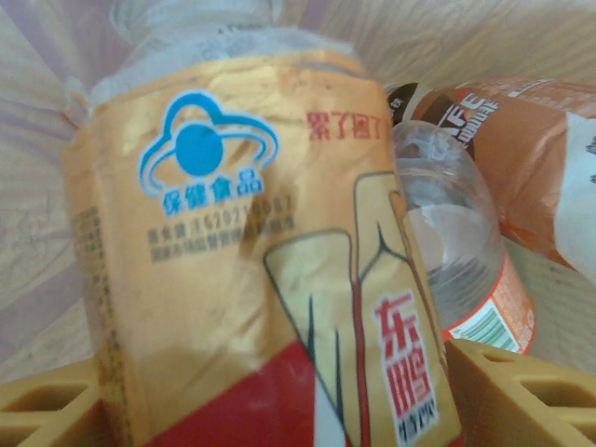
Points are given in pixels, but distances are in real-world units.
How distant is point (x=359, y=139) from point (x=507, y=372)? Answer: 5.4 cm.
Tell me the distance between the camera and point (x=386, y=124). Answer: 6.9 cm.
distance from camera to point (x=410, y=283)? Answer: 6.3 cm.
